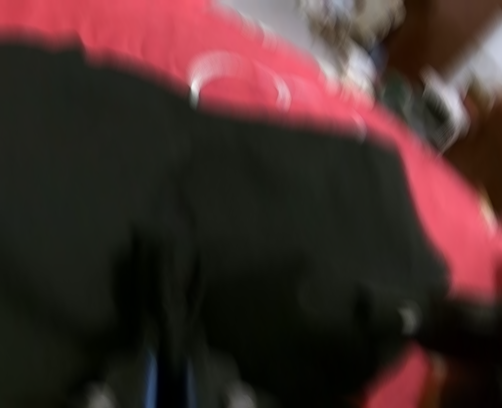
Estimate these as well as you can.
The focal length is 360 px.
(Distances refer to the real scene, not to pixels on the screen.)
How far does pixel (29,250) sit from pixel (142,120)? 0.099 metres
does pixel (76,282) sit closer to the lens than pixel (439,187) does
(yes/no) yes
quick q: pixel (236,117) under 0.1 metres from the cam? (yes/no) no
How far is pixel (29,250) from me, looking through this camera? 0.109 metres
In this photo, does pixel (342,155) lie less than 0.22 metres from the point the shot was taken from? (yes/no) no
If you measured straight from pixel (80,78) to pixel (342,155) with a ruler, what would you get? 0.207 metres
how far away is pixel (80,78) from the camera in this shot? 0.169 metres
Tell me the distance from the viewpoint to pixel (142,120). 0.184 metres
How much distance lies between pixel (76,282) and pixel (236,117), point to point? 0.152 metres
